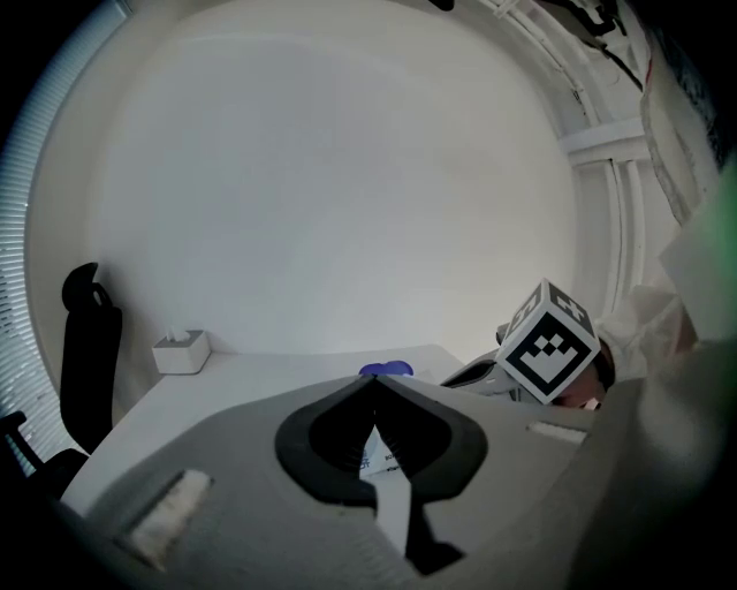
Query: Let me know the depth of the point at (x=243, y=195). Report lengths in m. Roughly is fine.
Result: 0.35 meters
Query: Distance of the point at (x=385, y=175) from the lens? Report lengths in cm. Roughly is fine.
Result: 42 centimeters
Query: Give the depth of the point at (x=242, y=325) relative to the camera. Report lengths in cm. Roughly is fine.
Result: 40 centimeters
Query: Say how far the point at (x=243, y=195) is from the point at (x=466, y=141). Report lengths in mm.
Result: 735 millimeters
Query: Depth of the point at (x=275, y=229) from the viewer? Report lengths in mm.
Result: 385 millimeters
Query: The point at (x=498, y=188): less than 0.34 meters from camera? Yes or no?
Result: no
